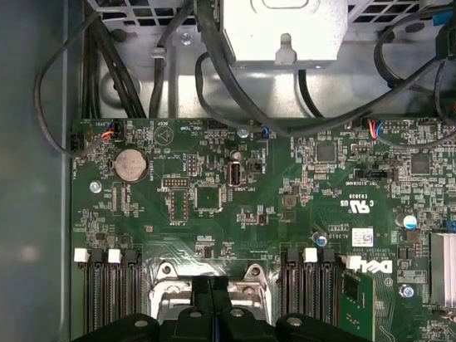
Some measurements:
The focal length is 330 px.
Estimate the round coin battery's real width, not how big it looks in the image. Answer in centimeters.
2.1 centimeters.
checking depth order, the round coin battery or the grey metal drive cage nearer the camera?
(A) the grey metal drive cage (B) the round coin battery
A
